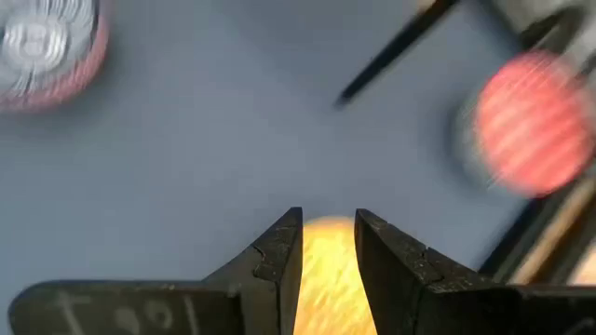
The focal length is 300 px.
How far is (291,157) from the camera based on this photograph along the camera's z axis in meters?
0.245

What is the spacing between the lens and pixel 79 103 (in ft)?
0.715

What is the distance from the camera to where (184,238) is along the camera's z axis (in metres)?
0.219

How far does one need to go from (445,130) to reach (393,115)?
54mm

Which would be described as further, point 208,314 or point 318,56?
point 318,56

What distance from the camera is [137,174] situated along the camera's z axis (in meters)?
0.219

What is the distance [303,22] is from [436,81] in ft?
0.448

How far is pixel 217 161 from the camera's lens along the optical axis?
0.232 metres

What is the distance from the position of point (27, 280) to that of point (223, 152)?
0.150 m

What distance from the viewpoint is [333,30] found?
0.893 ft

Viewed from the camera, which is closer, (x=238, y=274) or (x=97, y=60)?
(x=238, y=274)

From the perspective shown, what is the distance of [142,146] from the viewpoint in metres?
0.222

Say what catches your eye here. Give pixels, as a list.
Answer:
- red bowl (531, 121)
- yellow-orange bowl (328, 278)

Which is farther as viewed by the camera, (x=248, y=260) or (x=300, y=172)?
(x=300, y=172)

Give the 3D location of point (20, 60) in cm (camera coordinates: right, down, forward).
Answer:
(-19.5, -7.6, 20.9)

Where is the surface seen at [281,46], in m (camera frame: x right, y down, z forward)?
(-0.017, -0.106, 0.259)

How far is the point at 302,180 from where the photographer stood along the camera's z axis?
0.244m

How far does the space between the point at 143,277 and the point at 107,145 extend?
0.321ft
